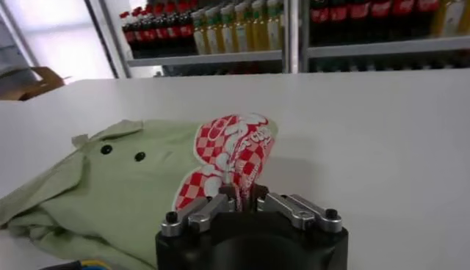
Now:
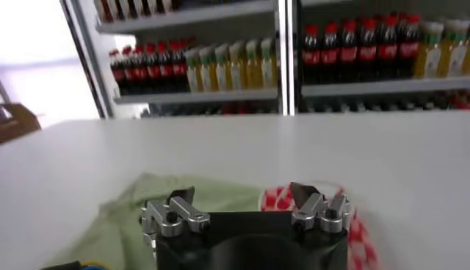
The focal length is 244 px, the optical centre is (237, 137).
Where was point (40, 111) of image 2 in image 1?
[67, 74]
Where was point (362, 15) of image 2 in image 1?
out of view
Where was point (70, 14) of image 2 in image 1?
out of view
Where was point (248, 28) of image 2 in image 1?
out of view
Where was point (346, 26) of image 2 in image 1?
out of view
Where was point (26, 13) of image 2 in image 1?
out of view
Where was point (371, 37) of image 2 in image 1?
out of view
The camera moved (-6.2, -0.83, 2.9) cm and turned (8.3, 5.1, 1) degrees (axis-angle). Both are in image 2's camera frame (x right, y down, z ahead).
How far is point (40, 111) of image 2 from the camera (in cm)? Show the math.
Same point in image 1: (67, 74)
Lens distortion: small
With the camera's turn undone = (67, 74) rotated by (-8.3, -5.1, -1) degrees = (37, 111)
Parallax in x = 37 − 40 = -3 px, too small to triangulate
Depth ≈ 240.0 cm
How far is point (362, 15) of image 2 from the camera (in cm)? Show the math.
Same point in image 1: out of view, so can't triangulate
Depth ≈ 88.5 cm
